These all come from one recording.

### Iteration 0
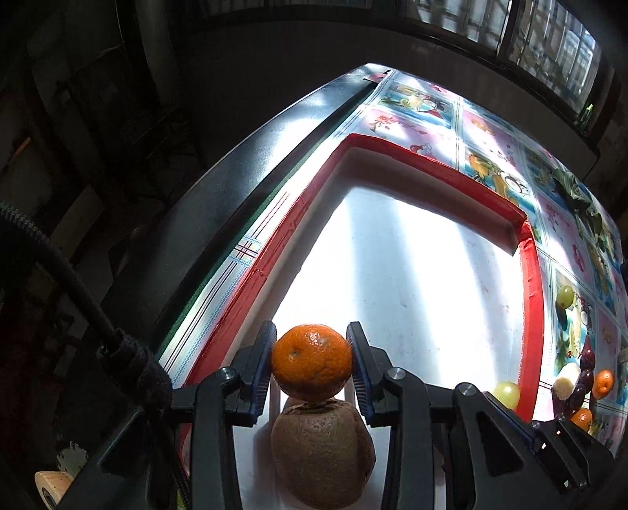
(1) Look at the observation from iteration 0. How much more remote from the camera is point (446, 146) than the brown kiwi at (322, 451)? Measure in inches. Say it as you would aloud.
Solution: seven inches
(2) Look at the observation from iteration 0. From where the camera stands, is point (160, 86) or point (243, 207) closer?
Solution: point (243, 207)

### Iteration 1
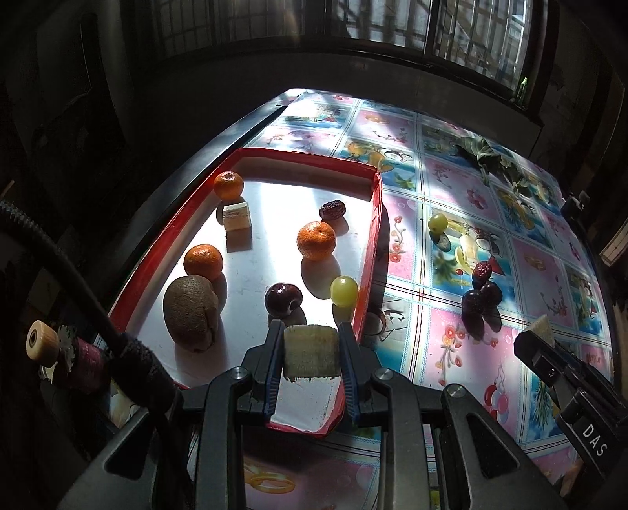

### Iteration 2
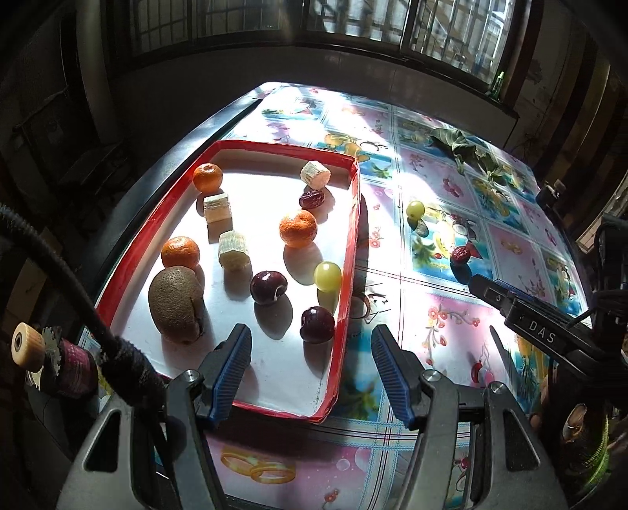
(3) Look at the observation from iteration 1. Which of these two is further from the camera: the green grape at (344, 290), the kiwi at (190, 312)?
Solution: the green grape
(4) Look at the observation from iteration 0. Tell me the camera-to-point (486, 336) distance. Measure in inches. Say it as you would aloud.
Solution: five inches
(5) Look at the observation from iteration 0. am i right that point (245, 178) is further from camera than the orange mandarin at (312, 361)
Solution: yes
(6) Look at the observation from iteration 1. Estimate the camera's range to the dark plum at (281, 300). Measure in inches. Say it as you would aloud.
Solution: seven inches
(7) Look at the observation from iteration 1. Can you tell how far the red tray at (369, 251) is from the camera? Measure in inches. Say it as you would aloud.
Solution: eight inches
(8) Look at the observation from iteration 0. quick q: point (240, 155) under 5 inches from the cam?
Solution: no
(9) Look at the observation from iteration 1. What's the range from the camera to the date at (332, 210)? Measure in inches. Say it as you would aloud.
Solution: ten inches
